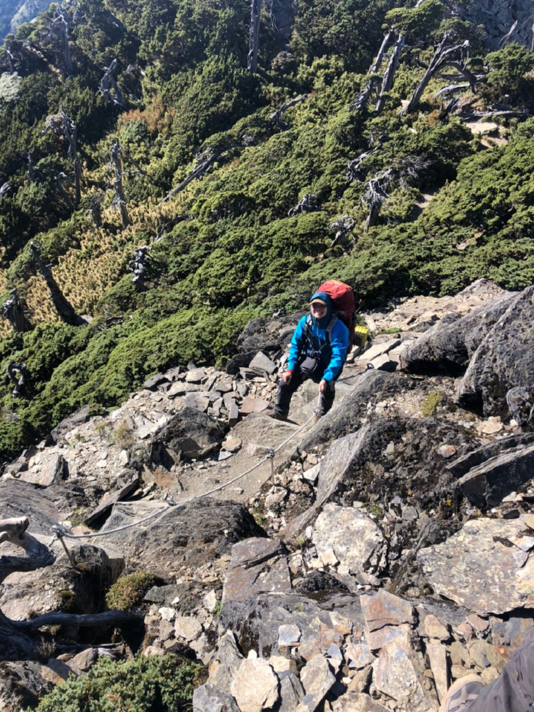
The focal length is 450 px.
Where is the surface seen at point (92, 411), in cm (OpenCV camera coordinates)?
(-365, 115, 939)

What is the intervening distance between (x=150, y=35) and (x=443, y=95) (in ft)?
73.7

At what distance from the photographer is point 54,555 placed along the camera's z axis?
14.5ft

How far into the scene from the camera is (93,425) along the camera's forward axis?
9117 mm

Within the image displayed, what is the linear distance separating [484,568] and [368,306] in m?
7.84

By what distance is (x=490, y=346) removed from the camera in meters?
5.19

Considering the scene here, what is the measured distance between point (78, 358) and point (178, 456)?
691cm

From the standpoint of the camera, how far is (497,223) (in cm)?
1309

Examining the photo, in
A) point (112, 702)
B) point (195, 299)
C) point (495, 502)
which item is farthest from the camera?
point (195, 299)

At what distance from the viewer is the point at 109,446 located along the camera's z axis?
8461mm

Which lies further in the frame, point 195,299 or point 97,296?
point 97,296

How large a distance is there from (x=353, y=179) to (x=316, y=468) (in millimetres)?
15598

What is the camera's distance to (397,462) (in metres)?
4.62

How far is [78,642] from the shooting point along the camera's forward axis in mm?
4082

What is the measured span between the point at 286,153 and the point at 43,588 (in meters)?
21.6

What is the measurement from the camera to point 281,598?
12.1 ft

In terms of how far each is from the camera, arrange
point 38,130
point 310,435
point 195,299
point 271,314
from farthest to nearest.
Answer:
point 38,130 → point 195,299 → point 271,314 → point 310,435

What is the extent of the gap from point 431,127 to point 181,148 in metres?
13.9

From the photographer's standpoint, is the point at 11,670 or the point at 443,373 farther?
the point at 443,373

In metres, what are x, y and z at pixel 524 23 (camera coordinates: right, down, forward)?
(18.50, -23.90, 32.38)

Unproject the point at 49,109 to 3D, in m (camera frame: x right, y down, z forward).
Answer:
(-14.06, -15.97, 29.16)

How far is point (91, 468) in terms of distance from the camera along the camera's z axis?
820cm
